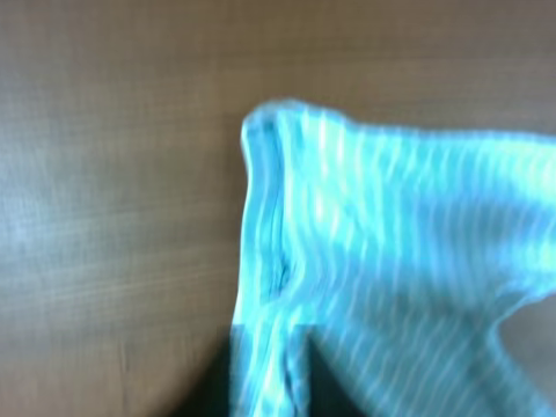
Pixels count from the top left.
**Let me know the depth of the spot at x=150, y=349.**
About 20.5 cm from the camera.

**Check whether the distance from the camera to the spot at x=239, y=68 exceeds 51 cm. Reply YES or NO.**
NO.

**The spot at x=239, y=68 from the spot at x=224, y=334, distance?**
Approximately 14.9 cm.

